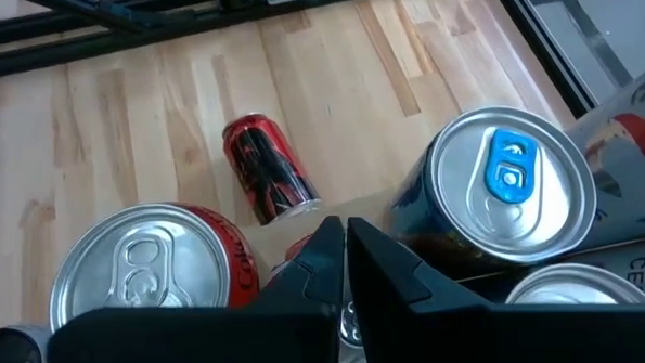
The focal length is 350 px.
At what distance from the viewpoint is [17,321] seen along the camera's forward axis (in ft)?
1.137

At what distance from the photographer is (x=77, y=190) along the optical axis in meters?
0.395

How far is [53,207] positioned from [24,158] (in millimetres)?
79

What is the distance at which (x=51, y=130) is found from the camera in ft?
1.380

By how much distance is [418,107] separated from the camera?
456 millimetres

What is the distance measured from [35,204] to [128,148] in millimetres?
116

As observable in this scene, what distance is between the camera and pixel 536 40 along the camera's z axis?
48.3 centimetres

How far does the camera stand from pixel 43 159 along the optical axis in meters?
0.407

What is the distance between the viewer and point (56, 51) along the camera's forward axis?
448 mm

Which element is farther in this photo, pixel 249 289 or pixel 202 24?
pixel 202 24

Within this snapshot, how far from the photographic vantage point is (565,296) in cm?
9.8

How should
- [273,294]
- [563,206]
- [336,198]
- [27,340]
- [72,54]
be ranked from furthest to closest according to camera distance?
[72,54] → [336,198] → [27,340] → [563,206] → [273,294]

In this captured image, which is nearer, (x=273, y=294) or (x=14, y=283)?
(x=273, y=294)

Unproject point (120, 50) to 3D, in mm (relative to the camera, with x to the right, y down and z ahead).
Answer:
(-274, -178, 465)

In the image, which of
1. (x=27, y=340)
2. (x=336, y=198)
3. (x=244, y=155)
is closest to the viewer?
(x=27, y=340)

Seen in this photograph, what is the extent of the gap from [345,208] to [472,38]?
389 millimetres

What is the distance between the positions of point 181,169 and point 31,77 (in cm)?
25.1

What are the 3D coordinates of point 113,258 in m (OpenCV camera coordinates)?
(-0.065, 0.024, 0.108)

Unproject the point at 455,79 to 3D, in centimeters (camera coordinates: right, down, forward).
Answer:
(17.9, -13.7, 47.1)

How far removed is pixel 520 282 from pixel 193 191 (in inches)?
14.35

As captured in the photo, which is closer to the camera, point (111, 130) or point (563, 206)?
point (563, 206)

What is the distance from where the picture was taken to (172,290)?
4.18 inches

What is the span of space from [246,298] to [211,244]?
21mm
